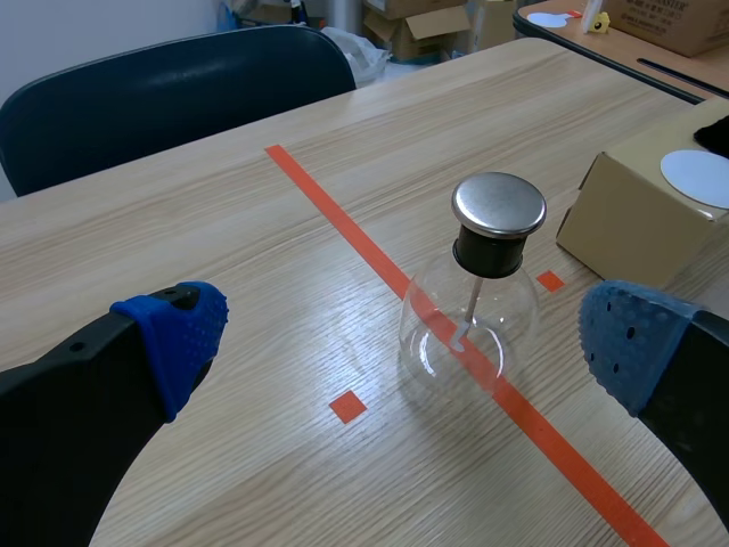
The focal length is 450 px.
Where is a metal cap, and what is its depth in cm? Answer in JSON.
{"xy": [497, 205], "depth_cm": 23.3}
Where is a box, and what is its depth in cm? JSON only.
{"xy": [689, 27], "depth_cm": 68.5}
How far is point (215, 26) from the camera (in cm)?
177.8
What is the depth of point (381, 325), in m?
0.366
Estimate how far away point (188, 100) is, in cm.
53.2
